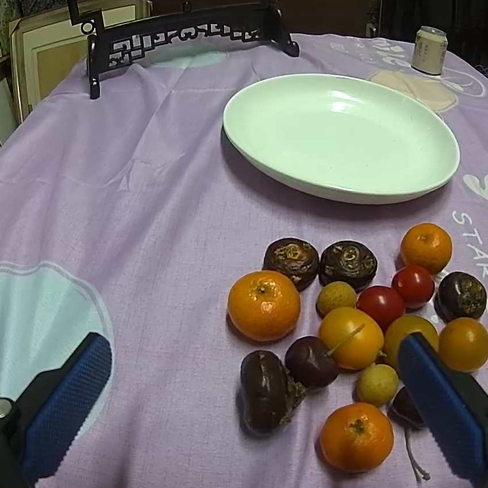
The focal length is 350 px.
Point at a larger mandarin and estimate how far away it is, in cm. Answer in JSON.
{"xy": [263, 305], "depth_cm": 20.2}
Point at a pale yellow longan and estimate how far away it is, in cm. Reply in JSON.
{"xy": [377, 384], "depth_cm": 17.4}
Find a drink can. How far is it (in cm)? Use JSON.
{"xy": [430, 50], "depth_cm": 54.3}
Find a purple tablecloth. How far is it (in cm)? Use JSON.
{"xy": [137, 213], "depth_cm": 29.6}
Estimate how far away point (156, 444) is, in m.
0.16
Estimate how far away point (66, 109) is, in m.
0.47
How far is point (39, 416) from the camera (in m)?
0.06
